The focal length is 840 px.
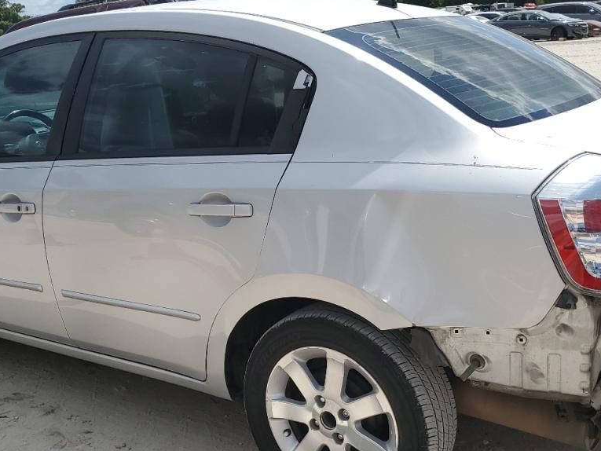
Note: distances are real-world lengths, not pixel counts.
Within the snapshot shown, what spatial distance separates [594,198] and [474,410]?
0.86 meters

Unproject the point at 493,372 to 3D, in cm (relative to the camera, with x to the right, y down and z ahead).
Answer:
(60, 45, 263)

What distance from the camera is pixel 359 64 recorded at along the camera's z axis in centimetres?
291

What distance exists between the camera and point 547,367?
8.40ft

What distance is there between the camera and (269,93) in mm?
3065

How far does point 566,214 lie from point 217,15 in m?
1.58

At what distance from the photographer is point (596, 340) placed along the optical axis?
8.25 ft

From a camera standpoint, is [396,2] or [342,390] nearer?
[342,390]

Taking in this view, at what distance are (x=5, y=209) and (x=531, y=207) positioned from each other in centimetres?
230

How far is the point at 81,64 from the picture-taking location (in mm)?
3611

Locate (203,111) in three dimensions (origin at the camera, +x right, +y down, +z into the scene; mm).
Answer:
(-373, -433, 3218)

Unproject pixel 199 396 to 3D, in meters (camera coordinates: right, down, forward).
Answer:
(-0.50, 0.84, 4.11)

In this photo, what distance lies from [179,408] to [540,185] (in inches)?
86.5

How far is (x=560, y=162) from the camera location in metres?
2.53

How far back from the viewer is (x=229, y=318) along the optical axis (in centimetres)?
309

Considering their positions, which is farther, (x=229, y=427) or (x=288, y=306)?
(x=229, y=427)

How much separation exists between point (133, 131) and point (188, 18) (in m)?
0.50

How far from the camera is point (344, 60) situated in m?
2.94

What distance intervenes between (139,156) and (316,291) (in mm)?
990

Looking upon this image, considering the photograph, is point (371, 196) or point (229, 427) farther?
point (229, 427)

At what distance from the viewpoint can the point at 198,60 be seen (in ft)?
10.8
